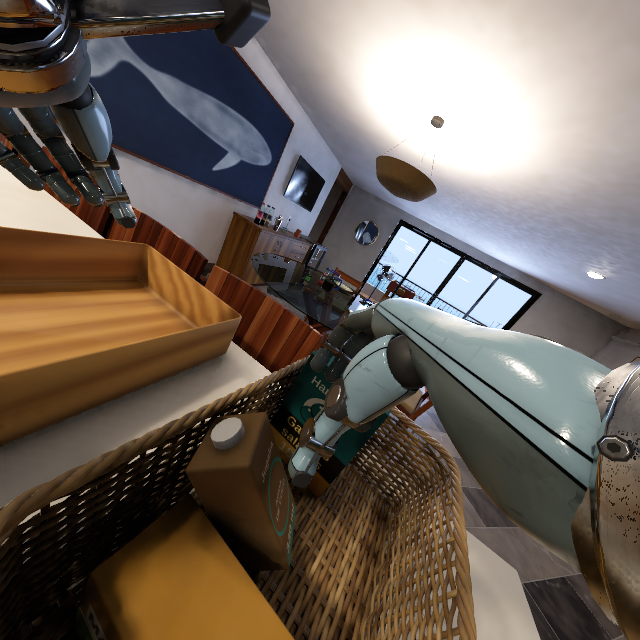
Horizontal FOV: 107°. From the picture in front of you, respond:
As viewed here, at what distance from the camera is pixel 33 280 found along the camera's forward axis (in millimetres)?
378

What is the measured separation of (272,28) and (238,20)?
8.738 ft

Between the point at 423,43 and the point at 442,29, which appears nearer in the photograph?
the point at 442,29

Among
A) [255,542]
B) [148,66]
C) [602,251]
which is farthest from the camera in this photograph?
[602,251]

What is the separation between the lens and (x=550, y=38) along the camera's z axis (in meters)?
0.921

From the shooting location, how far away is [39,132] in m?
0.210

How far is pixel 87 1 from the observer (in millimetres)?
95

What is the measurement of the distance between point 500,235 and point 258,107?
11.011 feet

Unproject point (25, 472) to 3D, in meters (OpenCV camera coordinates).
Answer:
(-0.259, 0.134, 0.207)

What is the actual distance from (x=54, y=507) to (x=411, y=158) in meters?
3.223

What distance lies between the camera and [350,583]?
25.4cm

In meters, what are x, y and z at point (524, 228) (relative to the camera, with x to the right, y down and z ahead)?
(2.275, -1.018, 2.625)

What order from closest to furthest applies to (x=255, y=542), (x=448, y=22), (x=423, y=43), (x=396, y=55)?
(x=255, y=542) < (x=448, y=22) < (x=423, y=43) < (x=396, y=55)

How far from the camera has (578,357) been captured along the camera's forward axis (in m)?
0.056

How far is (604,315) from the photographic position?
13.459 feet

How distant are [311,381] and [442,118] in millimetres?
2231

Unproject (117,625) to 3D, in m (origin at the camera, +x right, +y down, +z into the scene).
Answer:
(-0.105, 0.158, 0.122)

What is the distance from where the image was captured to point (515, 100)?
49.06 inches

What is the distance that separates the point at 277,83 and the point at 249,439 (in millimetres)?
3384

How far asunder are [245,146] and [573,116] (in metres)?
2.571

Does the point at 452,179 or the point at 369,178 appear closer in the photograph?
the point at 452,179

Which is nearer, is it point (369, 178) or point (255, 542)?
point (255, 542)

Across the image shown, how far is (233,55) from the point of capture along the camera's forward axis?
6.345 ft
